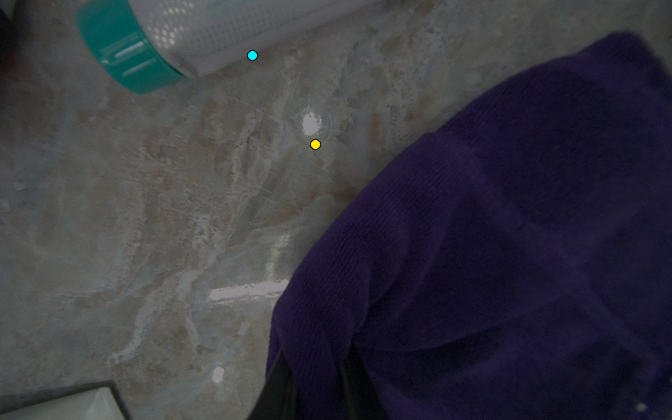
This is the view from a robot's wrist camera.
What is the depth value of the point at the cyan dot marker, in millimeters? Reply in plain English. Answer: 101 mm or so.
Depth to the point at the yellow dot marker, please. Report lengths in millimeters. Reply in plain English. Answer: 108 mm.
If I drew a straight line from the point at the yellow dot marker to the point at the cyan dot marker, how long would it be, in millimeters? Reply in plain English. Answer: Estimated: 44 mm.
